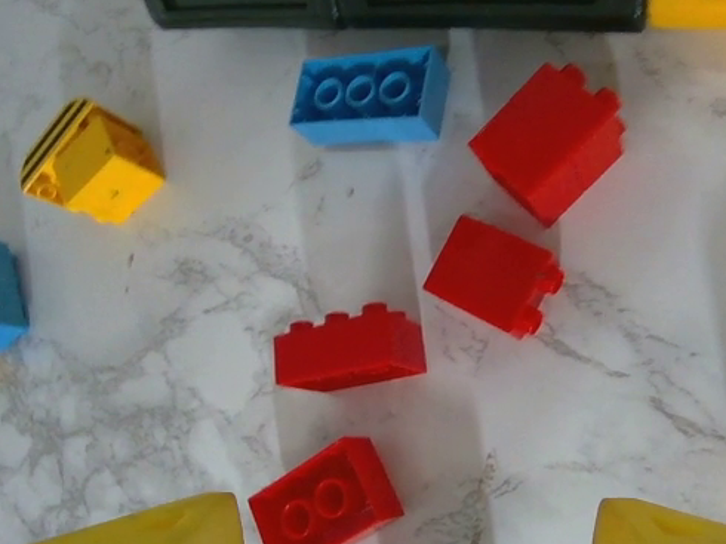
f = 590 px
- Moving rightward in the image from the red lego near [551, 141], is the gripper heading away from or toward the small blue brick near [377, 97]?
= away from
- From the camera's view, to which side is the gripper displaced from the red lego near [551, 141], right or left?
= left
